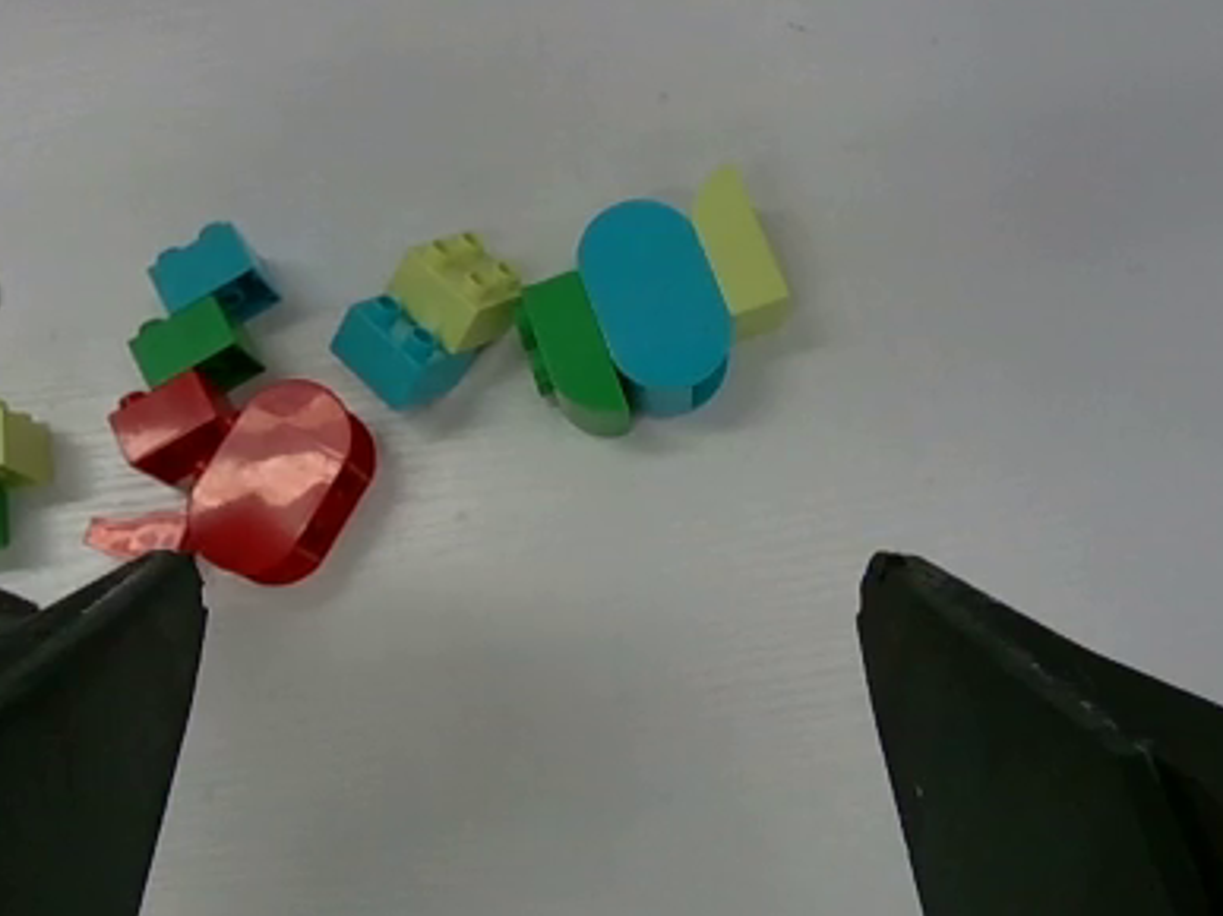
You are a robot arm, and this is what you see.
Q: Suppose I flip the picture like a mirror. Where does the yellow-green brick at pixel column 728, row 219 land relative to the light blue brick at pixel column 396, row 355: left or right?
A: left
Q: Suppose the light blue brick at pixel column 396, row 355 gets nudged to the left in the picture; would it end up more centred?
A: no
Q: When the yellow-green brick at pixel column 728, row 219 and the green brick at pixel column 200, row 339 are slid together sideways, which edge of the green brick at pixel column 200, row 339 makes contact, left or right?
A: right
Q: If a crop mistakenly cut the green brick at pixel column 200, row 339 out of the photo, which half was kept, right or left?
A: right
